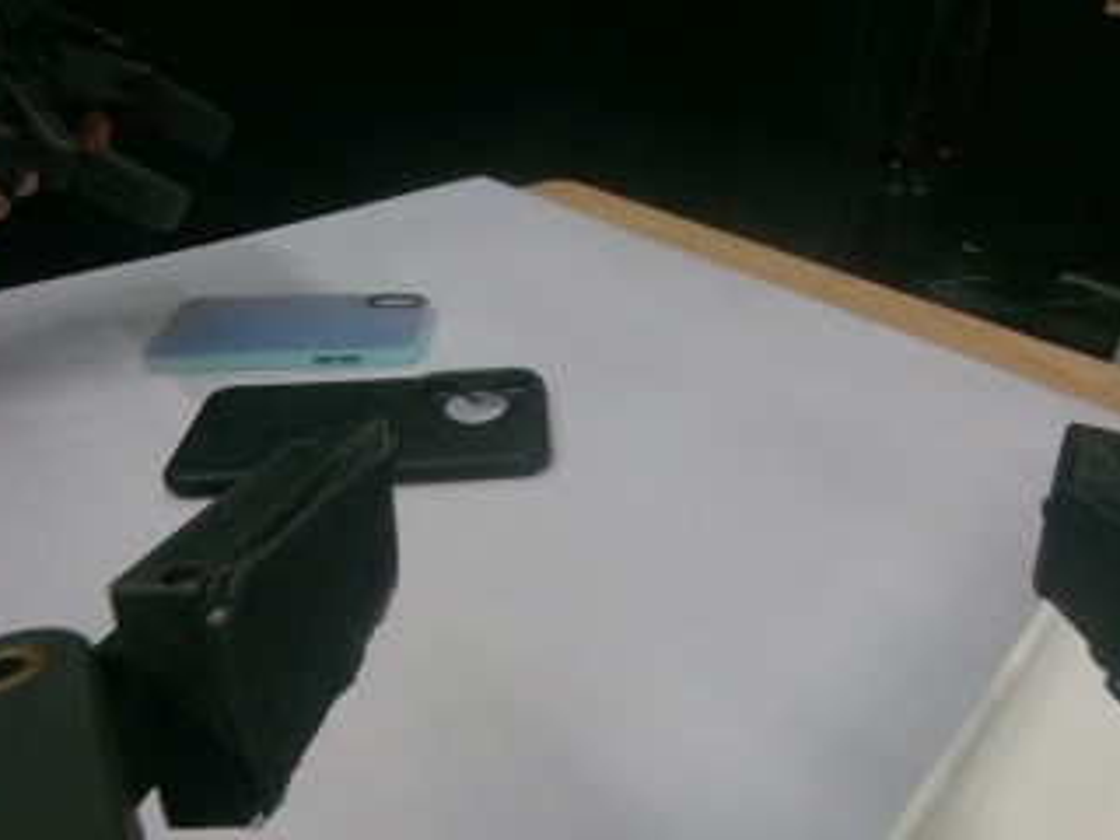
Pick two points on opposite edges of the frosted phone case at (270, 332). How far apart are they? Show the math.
Actual size ≈ 15.0 cm
Opposite edges: (162, 332), (428, 332)
Size in the image = 428 - 162 = 266 px
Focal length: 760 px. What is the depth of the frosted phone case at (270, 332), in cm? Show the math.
Depth = focal length * actual size / size in the image = 760 * 15.0 / 266 = 42.9 cm
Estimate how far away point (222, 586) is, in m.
0.060
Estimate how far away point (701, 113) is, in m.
1.713
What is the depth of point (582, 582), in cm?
28.7
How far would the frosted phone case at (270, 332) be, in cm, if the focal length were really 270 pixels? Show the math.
Depth = focal length * actual size / size in the image = 270 * 15.0 / 266 = 15.2 cm
